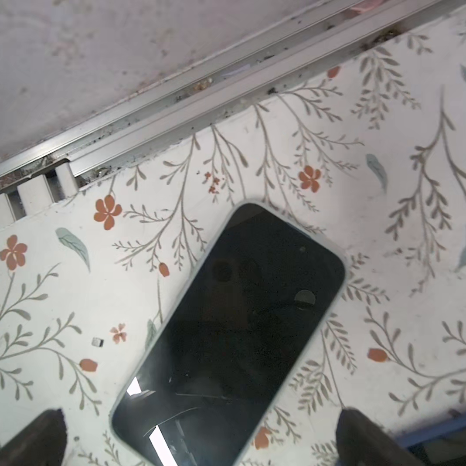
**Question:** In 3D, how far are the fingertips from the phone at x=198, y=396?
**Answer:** 7.0 cm

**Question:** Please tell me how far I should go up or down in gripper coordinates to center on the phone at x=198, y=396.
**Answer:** 4.8 cm down

